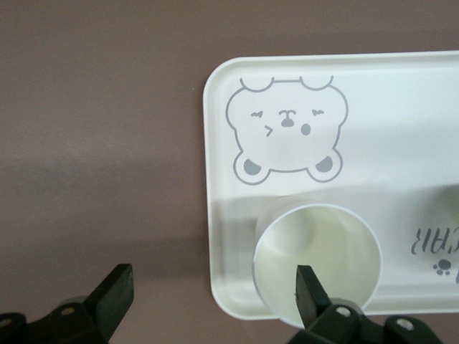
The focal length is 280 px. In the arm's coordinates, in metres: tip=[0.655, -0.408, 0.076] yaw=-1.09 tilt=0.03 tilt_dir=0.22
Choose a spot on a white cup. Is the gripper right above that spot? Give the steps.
White cup: at (317, 257)
Going straight down, the gripper lands at: (219, 240)
Error right in the picture: about 0.085 m
Error up in the picture: about -0.016 m
Picture right, in the arm's axes = (cos(yaw), sin(yaw)) = (cos(-1.09), sin(-1.09)) = (0.462, -0.887)
Picture up, in the arm's axes = (-sin(yaw), cos(yaw)) = (0.887, 0.462)
Move = error right * picture right + error up * picture up = 0.085 * (0.462, -0.887) + (-0.016) * (0.887, 0.462) = (0.025, -0.083) m
Target = tip + move = (0.655, -0.408) + (0.025, -0.083) = (0.680, -0.491) m
Length of the move = sqrt(0.025^2 + (-0.083)^2) = 0.087 m
Lined up (within 0.02 m)? 0.087 >= 0.02, so no
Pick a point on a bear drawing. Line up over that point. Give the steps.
Bear drawing: at (287, 130)
Going straight down, the gripper lands at: (219, 240)
Error right in the picture: about 0.060 m
Error up in the picture: about 0.095 m
Picture right, in the arm's axes = (cos(yaw), sin(yaw)) = (cos(-1.09), sin(-1.09)) = (0.462, -0.887)
Picture up, in the arm's axes = (-sin(yaw), cos(yaw)) = (0.887, 0.462)
Move = error right * picture right + error up * picture up = 0.060 * (0.462, -0.887) + 0.095 * (0.887, 0.462) = (0.112, -0.009) m
Target = tip + move = (0.655, -0.408) + (0.112, -0.009) = (0.767, -0.417) m
Length of the move = sqrt(0.112^2 + (-0.009)^2) = 0.112 m
Already lined up (within 0.02 m)? 0.112 >= 0.02, so no
